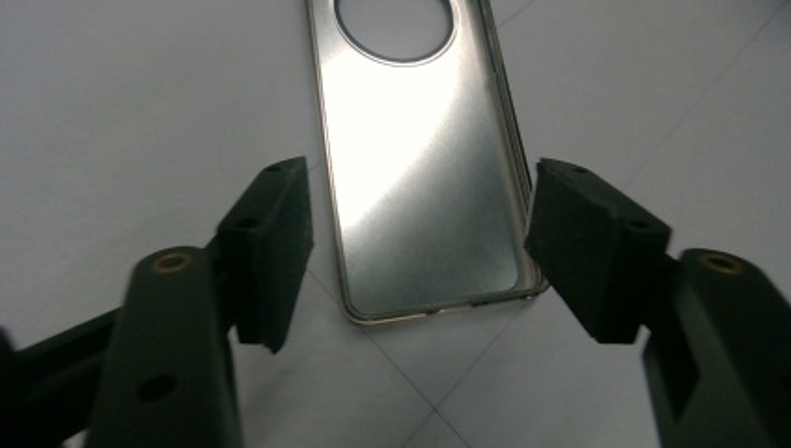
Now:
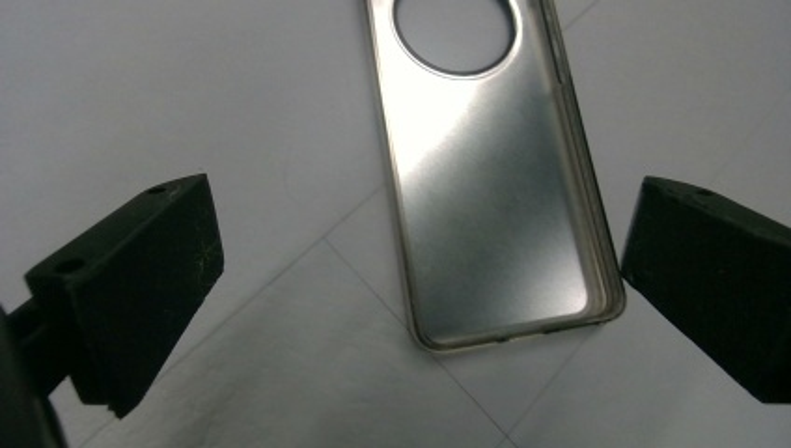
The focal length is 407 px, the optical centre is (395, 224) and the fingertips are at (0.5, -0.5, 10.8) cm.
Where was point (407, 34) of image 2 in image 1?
[349, 24]
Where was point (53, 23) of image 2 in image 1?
out of view
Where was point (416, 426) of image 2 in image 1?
[344, 399]
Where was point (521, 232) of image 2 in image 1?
[454, 211]
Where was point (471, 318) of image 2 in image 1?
[401, 292]
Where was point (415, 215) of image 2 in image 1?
[346, 193]
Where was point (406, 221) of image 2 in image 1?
[336, 200]
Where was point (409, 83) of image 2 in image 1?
[350, 69]
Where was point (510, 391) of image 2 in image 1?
[439, 363]
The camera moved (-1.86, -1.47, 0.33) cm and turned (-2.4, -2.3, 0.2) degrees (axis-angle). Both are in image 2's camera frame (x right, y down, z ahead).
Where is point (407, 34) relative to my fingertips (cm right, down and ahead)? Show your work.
Match in image 1: (349, 24)
Lens distortion: small
Corrected for the turn = (349, 24) rotated by (2.4, 2.3, -0.2) degrees = (364, 3)
Shift in x = 364 - 407 = -43 px
Pixels from centre = 364 - 395 = -31 px
Depth = (focal length * move right - pixels from centre * move ahead) / shift = (407 * (-1.86) - (-31) * 0.33) / (-43) = (-757.02 - (-10.23)) / (-43) = -746.79 / (-43) = 17.4 cm
Right of the camera = (x - centre x) * depth / focal length = (407 - 395) * 17.4 / 407 = 0.5 cm
Down from the camera = (y - centre y) * depth / focal length = (34 - 224) * 17.4 / 407 = -8.1 cm
Offset = (right, down, depth) - fingertips = (0.5, -8.1, 17.4) - (0.5, -0.5, 10.8) = (0.0, -7.6, 6.6) cm
Would closing now pinch that exact spot? no
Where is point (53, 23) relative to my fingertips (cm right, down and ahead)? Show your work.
Match in image 1: out of view, so can't triangulate
Depth: about 14.6 cm
Right of the camera: about -12.4 cm
Down from the camera: about -7.3 cm
Offset = (right, down, depth) - fingertips = (-12.4, -7.3, 14.6) - (0.5, -0.5, 10.8) = (-12.9, -6.8, 3.8) cm
Would closing now pinch that exact spot? no
